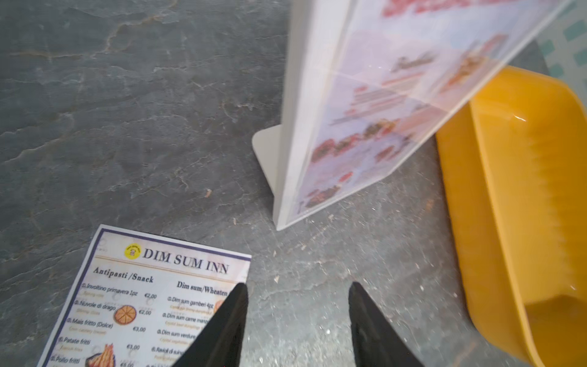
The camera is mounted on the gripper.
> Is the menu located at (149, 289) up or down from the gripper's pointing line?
down
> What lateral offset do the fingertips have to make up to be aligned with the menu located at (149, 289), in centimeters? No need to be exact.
left by 13 centimeters
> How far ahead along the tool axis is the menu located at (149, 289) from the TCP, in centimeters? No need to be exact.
6 centimeters
